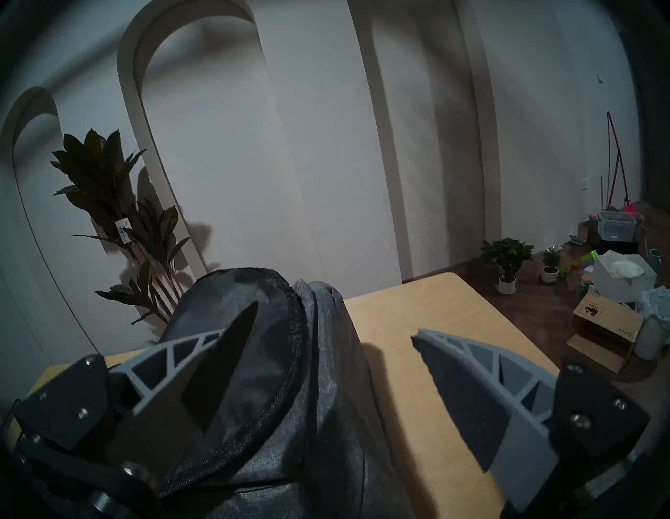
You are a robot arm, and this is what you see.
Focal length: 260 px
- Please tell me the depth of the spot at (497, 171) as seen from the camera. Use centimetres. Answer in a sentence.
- Seen from the camera, the spot at (497, 171) lies at a depth of 155.9cm.
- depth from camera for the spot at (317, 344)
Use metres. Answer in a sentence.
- The spot at (317, 344) lies at roughly 0.215m from the camera.
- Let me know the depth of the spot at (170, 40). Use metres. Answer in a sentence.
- The range from the camera to the spot at (170, 40) is 1.184m.
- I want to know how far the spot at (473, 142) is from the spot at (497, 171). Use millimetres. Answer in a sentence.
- A string stretched from the spot at (473, 142) to the spot at (497, 171) would measure 266mm.
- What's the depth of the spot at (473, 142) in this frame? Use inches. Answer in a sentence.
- Looking through the camera, the spot at (473, 142) is about 64.4in away.
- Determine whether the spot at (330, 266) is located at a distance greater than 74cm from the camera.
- Yep.
